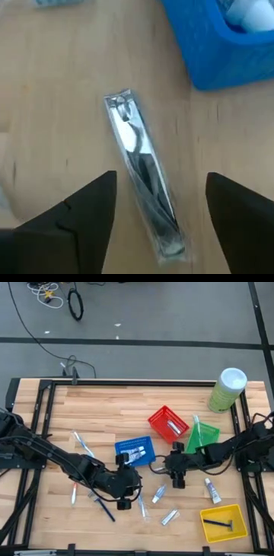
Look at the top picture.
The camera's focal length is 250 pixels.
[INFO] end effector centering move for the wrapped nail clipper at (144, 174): 1.0 cm to the left, then 0.3 cm up
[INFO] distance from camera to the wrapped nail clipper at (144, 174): 10.8 cm
